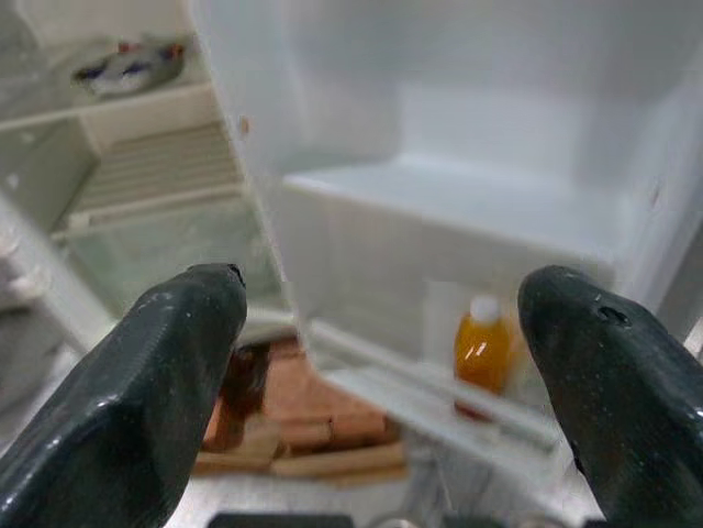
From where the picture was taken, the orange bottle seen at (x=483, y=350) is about 45.7 centimetres away.
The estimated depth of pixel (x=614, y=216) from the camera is 30.2 centimetres.
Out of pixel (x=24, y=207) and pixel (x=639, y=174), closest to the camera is pixel (x=639, y=174).
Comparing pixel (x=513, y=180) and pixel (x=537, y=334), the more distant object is pixel (x=513, y=180).
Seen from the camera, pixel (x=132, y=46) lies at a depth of 68.7 centimetres.
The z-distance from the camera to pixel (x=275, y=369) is 78.2 centimetres.
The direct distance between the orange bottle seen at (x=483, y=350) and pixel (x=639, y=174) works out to 23.1 centimetres.
